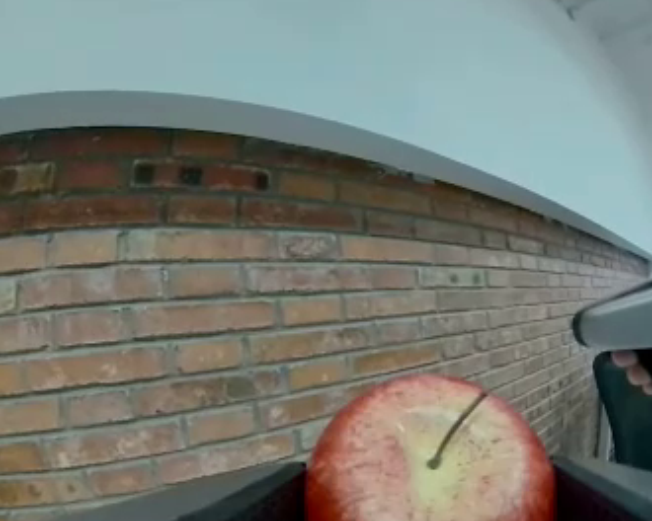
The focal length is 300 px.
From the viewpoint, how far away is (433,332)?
2.034 feet

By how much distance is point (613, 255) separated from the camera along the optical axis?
3.982ft

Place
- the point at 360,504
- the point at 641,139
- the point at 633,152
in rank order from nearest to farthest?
the point at 360,504, the point at 633,152, the point at 641,139

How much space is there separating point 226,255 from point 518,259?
791 millimetres

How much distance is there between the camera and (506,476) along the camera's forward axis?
4.6 cm

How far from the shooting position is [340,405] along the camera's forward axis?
515 millimetres

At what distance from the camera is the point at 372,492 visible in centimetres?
5.2

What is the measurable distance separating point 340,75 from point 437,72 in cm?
24.0

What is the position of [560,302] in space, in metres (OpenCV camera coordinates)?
(0.853, 0.126, 0.867)

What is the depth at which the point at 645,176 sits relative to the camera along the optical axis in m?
1.479

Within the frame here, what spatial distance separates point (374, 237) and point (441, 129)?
249mm

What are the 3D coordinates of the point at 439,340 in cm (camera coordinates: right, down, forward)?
(25.2, 17.9, 62.3)

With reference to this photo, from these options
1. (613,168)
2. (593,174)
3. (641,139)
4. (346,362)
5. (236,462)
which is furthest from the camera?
(641,139)

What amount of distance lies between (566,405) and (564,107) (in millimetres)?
1182

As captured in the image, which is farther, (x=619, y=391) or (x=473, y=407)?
(x=619, y=391)

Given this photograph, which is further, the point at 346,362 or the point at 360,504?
the point at 346,362

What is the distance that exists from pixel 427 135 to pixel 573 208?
64.2cm

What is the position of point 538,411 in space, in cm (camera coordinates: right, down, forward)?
(69.1, 49.8, 73.1)

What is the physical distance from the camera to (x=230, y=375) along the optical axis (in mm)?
464

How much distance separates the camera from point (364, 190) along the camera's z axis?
2.009ft

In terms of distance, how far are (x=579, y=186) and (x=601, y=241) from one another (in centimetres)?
67.3

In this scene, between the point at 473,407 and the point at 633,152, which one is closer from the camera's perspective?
the point at 473,407

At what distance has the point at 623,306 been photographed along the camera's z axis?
9.4 centimetres
